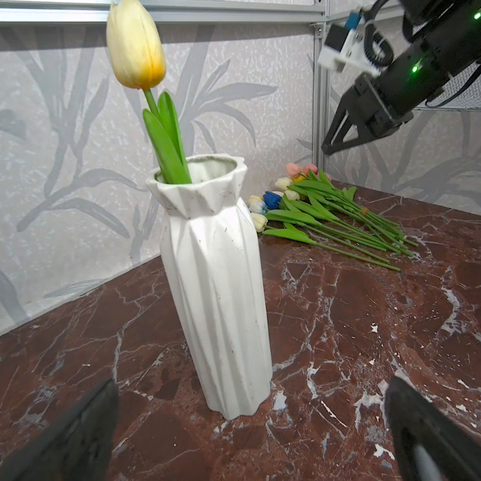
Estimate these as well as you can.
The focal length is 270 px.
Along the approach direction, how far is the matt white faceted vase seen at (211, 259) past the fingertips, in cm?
Approx. 10.2 cm.
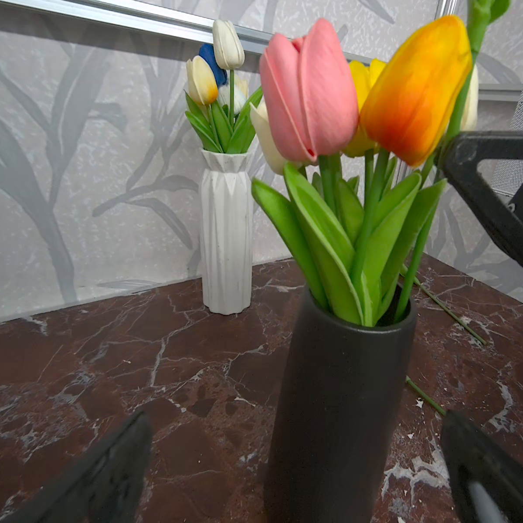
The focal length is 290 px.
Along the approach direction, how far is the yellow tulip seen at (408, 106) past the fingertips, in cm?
Approx. 5.1 cm.
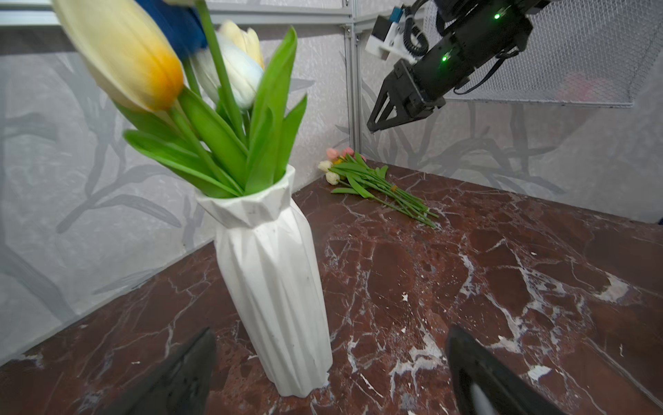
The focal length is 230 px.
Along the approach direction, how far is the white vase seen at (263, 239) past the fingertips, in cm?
Approx. 8.2 cm.
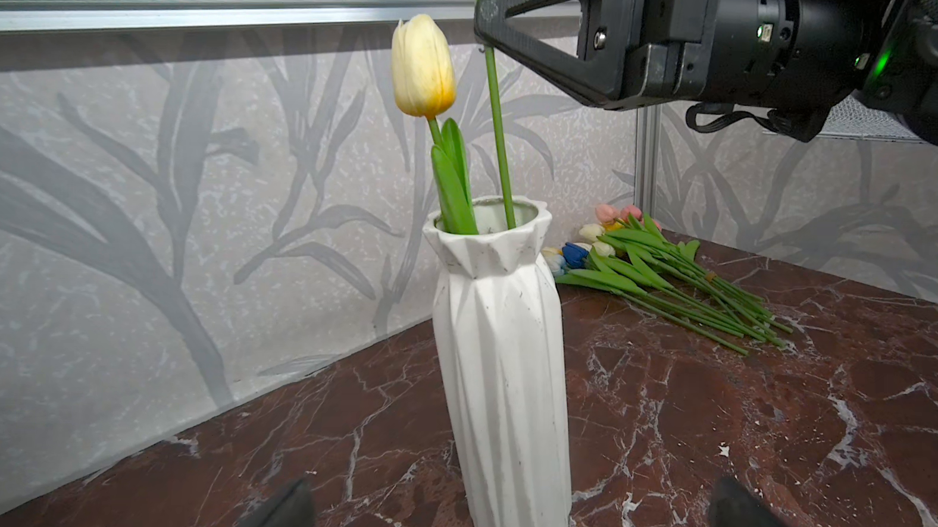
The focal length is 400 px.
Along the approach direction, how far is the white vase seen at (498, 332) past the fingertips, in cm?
Approx. 11.6 cm.
